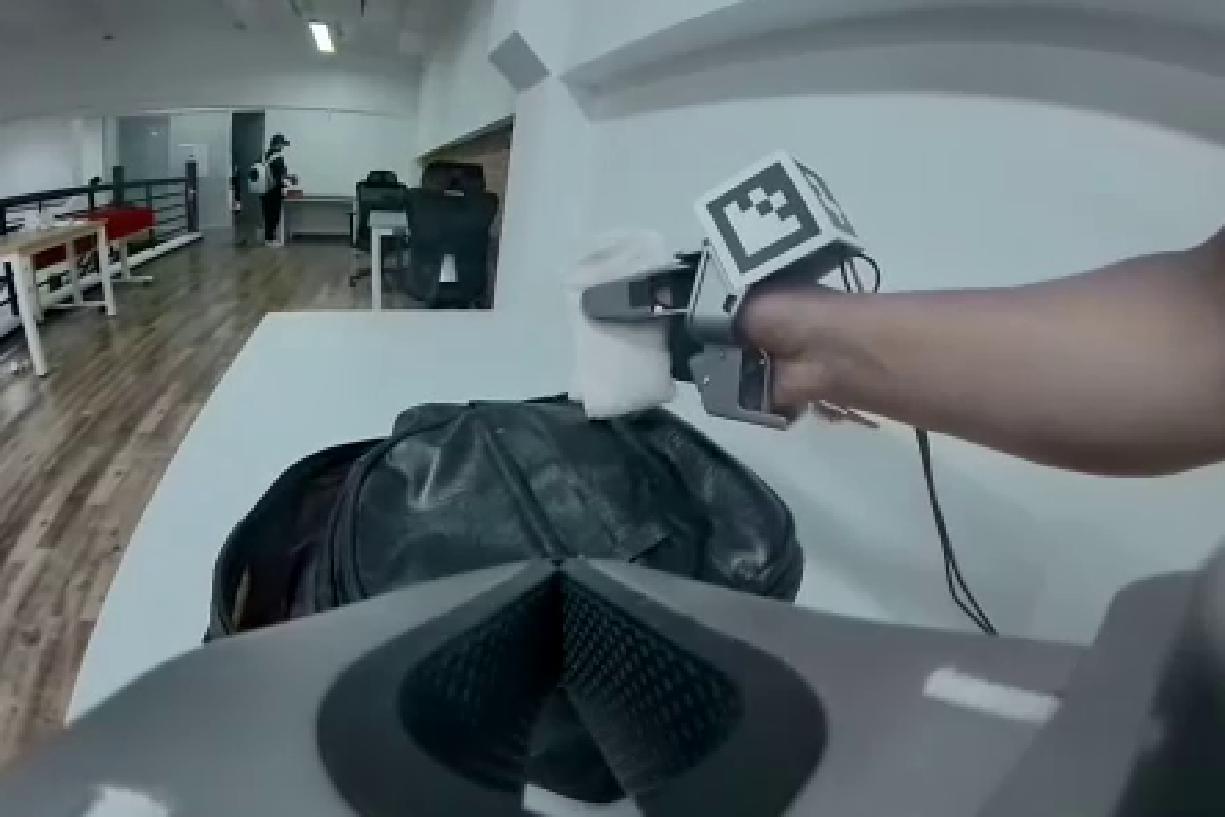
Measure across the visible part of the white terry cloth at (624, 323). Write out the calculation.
Physical span ≈ 7.6 cm
Edges: (573, 325), (667, 323)
Apparent span = √((667 - 573)² + (325 - 323)²) = 94 px
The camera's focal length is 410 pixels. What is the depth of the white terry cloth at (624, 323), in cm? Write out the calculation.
Distance from the camera = focal length · physical span / apparent span = 410 · 7.6 / 94 = 33.1 cm
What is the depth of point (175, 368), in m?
1.816
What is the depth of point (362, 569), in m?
0.215
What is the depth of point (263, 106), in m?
4.177
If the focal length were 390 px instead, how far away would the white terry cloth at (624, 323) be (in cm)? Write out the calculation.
Distance from the camera = focal length · physical span / apparent span = 390 · 7.6 / 94 = 31.5 cm
